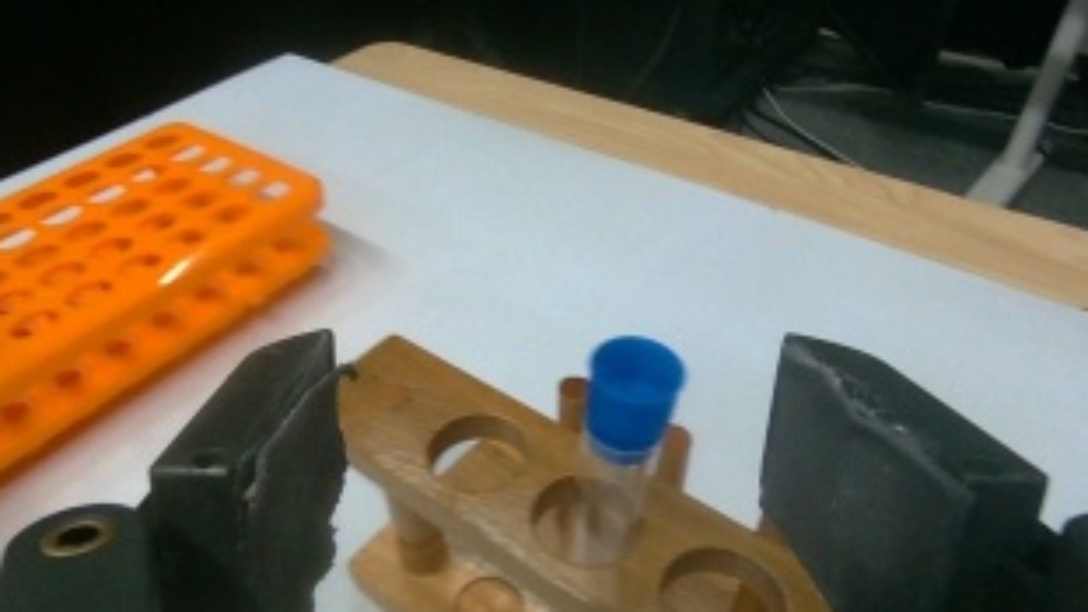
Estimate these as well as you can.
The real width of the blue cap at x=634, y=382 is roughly 0.5 in.
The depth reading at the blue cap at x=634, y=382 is 5.1 in.
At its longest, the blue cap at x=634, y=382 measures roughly 0.9 in.
